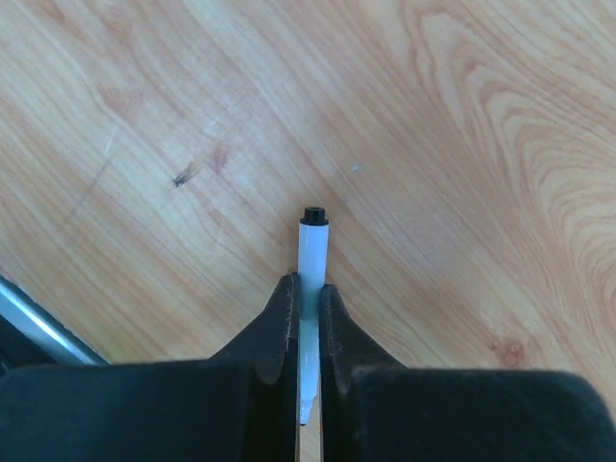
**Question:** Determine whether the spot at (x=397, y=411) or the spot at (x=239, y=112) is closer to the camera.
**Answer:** spot at (x=397, y=411)

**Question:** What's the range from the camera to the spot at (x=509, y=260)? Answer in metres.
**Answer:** 0.148

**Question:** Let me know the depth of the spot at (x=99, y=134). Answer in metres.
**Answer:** 0.141

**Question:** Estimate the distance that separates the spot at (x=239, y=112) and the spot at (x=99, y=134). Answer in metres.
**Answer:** 0.048

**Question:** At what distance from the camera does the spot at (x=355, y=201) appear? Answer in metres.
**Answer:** 0.144

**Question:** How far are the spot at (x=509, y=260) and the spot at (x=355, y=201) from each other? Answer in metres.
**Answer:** 0.060

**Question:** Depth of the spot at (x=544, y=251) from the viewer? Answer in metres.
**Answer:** 0.147

